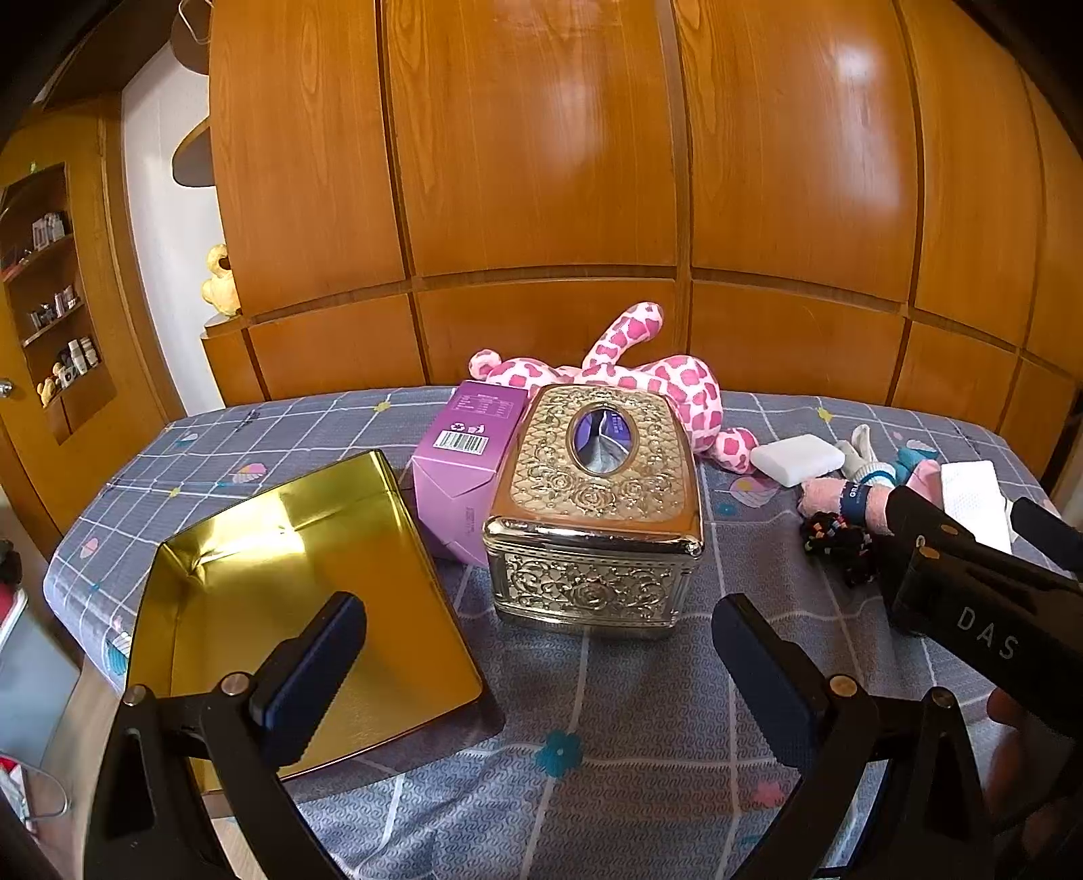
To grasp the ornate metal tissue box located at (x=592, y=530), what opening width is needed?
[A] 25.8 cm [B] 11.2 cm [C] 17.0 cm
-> [B]
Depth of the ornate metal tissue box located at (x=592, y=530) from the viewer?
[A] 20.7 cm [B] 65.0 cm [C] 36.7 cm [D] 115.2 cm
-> [A]
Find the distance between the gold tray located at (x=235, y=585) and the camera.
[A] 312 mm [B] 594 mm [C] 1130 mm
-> [A]
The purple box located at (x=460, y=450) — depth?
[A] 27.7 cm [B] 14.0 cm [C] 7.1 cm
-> [A]
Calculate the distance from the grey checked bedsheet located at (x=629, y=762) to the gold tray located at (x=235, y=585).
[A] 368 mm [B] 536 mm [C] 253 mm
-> [A]
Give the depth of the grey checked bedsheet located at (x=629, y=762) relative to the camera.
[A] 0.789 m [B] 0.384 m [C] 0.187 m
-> [C]
